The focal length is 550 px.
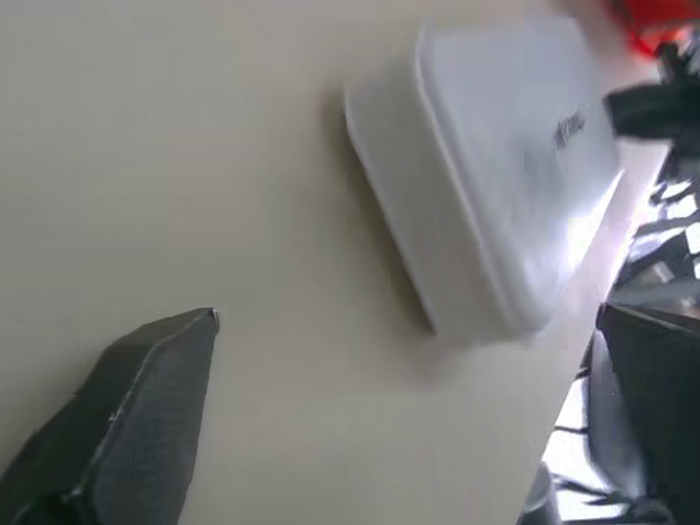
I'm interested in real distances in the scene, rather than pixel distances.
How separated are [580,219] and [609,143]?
0.064m

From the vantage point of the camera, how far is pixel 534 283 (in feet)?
0.422

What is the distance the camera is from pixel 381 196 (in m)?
0.138

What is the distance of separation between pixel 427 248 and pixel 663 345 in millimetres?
65

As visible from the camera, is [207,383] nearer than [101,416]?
No

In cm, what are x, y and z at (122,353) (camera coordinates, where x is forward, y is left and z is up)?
(7.1, 3.0, -1.2)

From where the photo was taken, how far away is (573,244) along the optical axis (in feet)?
0.506

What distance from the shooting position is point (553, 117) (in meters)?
0.168

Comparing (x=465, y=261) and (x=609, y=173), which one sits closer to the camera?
(x=465, y=261)

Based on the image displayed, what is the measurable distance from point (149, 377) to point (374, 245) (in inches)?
3.39

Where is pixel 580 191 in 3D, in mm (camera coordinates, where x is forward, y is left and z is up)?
(171, -72, 22)

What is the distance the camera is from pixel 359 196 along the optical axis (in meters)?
0.145

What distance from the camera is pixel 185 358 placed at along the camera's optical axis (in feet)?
0.262

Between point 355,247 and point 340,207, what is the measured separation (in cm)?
1.1

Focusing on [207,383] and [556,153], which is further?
[556,153]

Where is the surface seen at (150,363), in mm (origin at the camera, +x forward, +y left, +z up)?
(69, 25, -13)

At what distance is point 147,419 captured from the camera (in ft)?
0.216

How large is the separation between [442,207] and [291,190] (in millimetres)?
36

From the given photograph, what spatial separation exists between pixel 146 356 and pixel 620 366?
76 mm

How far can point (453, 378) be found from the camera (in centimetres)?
15.8

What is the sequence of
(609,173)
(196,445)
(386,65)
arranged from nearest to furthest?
(196,445), (386,65), (609,173)

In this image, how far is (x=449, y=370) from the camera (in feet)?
0.519

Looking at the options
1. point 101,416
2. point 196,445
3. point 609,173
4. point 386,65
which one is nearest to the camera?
point 101,416
